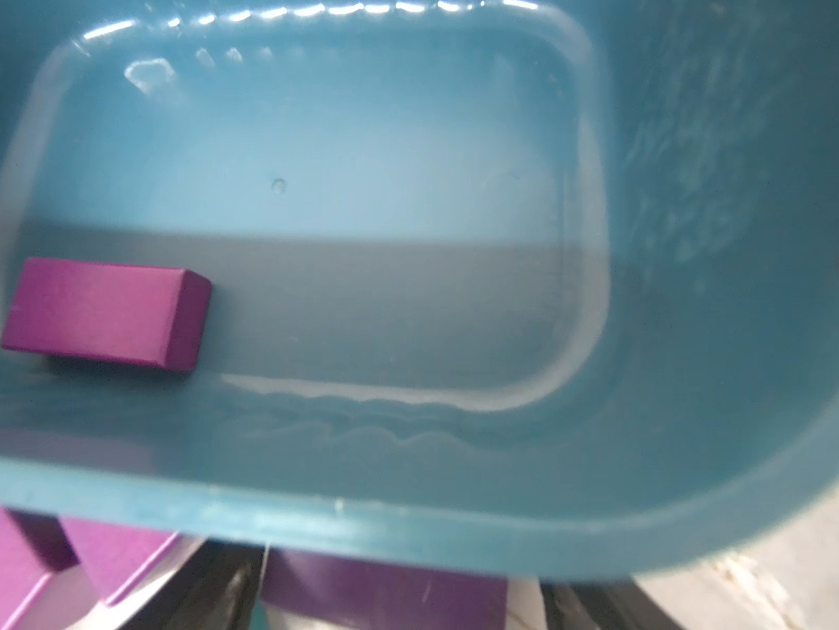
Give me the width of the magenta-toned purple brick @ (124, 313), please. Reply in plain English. It measures about 28 mm.
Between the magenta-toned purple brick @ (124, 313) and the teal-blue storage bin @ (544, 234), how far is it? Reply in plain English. About 132 mm.
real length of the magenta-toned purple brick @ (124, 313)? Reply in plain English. close to 60 mm
